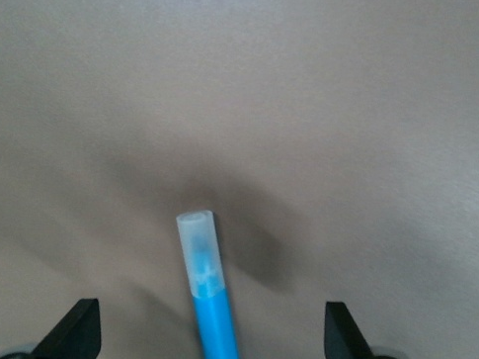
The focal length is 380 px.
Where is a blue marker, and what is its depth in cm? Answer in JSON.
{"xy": [211, 314], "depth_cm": 16.8}
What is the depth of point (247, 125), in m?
0.16
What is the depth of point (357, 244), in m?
0.17
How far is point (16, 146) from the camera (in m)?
0.17
